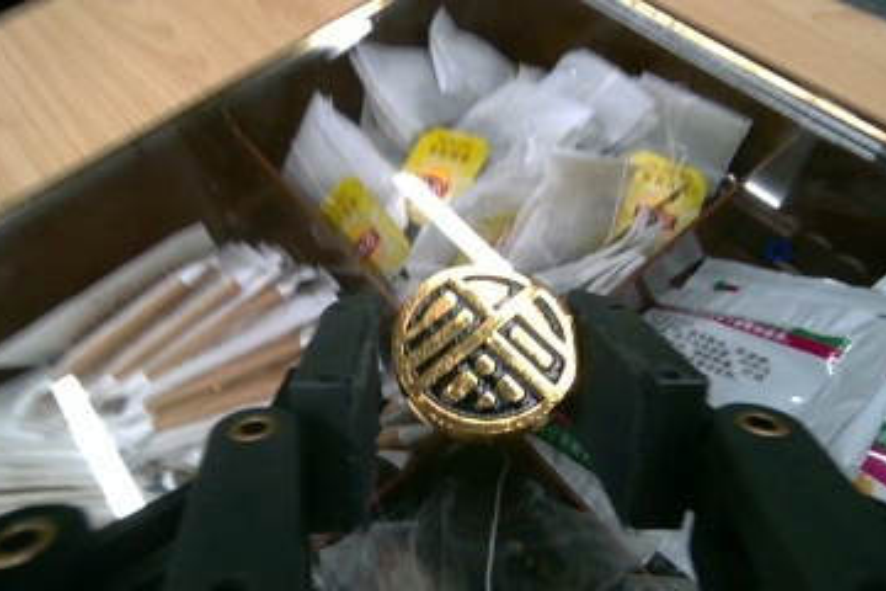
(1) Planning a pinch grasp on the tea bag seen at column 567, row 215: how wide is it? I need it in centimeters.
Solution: About 2.4 cm.
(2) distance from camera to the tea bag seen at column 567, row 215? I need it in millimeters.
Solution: About 151 mm.
